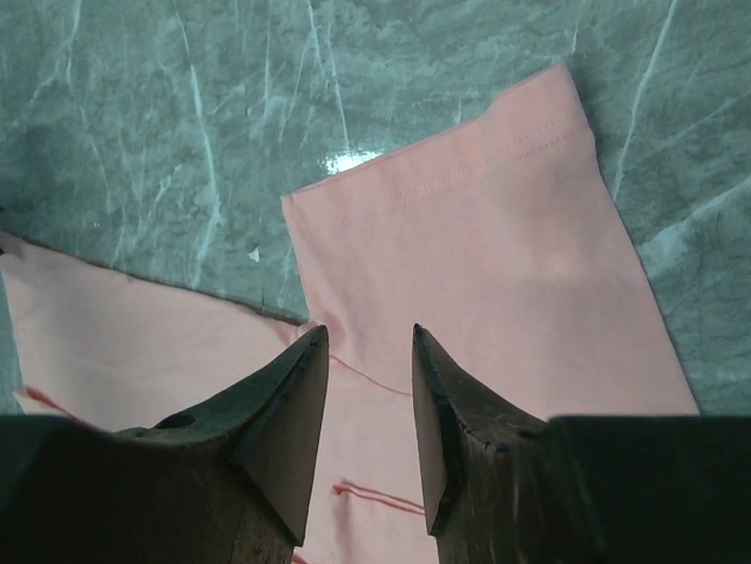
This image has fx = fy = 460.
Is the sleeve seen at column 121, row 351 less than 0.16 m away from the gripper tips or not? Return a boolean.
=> False
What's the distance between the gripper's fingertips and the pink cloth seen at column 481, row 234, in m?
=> 0.102 m away.
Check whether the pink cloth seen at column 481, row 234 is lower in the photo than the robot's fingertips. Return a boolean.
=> False.
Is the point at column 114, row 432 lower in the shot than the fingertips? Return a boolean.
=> True.
